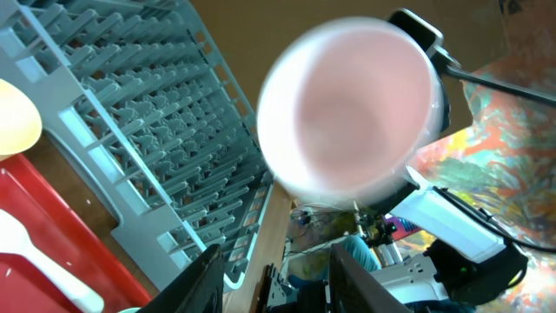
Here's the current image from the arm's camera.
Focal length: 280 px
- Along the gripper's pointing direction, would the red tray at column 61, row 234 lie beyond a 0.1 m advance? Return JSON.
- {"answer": true}
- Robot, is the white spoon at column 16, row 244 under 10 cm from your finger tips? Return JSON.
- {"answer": false}
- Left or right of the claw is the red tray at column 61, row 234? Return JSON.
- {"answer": "left"}
